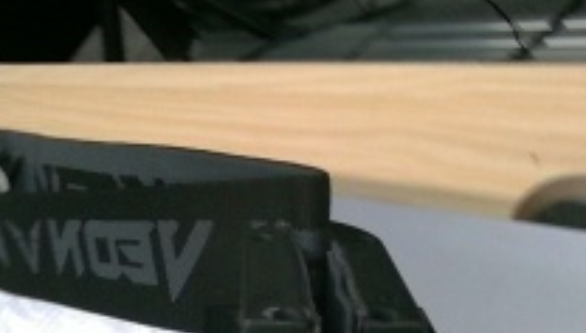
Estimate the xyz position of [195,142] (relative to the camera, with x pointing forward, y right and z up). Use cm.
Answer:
(39.0, -6.2, 1.5)

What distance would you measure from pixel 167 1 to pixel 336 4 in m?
0.407

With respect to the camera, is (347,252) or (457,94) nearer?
(347,252)

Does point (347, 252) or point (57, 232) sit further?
point (57, 232)

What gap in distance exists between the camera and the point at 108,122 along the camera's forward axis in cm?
44.5

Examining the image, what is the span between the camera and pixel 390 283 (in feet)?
0.278

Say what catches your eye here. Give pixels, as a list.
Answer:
- band (156, 246)

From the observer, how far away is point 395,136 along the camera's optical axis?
1.068ft

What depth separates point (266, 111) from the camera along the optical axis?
37.9cm

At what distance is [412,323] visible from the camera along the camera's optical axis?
0.075 meters

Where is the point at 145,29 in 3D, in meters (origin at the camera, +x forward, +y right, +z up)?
(1.493, -0.360, 0.328)

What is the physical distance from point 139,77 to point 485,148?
26.7cm

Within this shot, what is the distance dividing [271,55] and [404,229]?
4.251 ft

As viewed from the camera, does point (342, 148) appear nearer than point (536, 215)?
No

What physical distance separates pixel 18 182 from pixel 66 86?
31.7 cm

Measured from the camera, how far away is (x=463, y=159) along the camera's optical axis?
30.0 cm

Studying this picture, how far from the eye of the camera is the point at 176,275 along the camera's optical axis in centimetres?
15.9

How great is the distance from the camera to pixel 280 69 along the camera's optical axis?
0.395m
